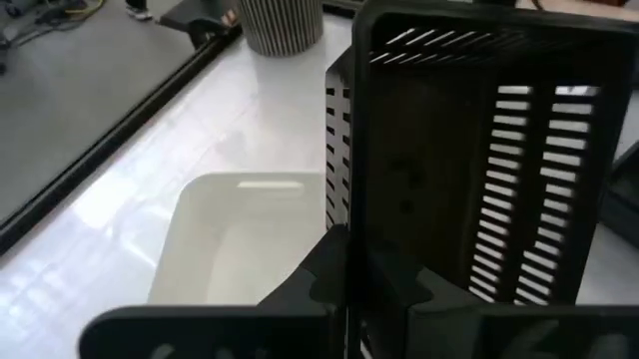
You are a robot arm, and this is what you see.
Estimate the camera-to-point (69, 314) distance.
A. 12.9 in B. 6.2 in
A
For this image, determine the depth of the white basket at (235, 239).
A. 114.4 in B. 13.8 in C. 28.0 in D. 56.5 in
B
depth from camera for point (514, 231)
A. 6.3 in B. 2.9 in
A
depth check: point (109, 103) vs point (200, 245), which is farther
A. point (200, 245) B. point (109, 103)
B
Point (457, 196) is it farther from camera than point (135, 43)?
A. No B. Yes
A
